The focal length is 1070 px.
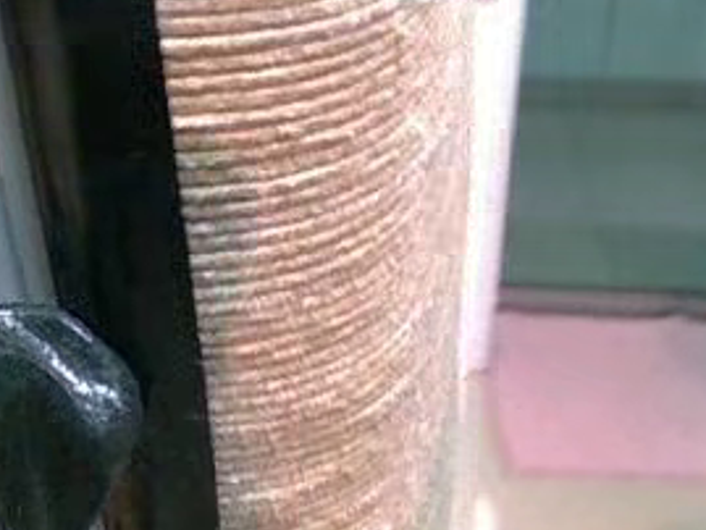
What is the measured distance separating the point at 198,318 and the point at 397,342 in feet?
0.083

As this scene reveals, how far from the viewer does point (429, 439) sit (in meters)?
0.125

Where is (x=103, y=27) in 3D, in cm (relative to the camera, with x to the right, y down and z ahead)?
(-1.9, -1.8, 8.2)

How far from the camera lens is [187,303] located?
95 mm

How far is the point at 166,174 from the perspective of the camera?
0.288ft

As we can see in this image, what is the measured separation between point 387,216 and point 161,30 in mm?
31

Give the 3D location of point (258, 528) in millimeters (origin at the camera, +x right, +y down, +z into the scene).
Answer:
(-10, 27, 109)

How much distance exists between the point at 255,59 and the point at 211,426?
3.7 cm

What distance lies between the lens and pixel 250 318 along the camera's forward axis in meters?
0.095

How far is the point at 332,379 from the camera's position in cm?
10.5

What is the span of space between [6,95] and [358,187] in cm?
3.1

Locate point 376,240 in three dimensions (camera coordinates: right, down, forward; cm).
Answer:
(0.2, -0.2, 10.1)

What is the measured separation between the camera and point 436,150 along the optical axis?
0.344 ft

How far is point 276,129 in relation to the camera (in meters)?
0.085

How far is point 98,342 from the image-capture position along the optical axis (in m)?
0.093

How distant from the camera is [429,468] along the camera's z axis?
0.418ft
